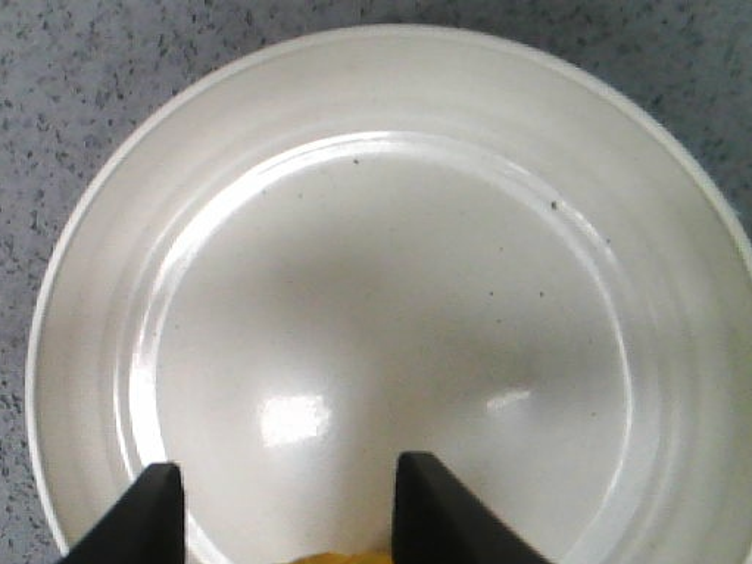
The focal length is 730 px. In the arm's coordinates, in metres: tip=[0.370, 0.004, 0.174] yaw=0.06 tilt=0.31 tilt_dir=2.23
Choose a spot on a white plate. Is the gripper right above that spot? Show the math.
White plate: pixel (381, 242)
Where the gripper would land: (291, 506)
Error right in the image ≈ 0.011 m
Error up in the image ≈ 0.042 m
Image right, in the arm's axes = (cos(yaw), sin(yaw)) = (cos(0.06), sin(0.06)) = (0.998, 0.060)
Image up, in the arm's axes = (-sin(yaw), cos(yaw)) = (-0.060, 0.998)
Move = error right · image right + error up · image up = 0.011 · (0.998, 0.060) + 0.042 · (-0.060, 0.998) = (0.008, 0.043) m
Target = tip + move = (0.370, 0.004) + (0.008, 0.043) = (0.378, 0.047) m
Distance to move = √(0.008² + 0.043²) = 0.044 m
Lined up (within 0.02 m)? 0.044 ≥ 0.02, so no
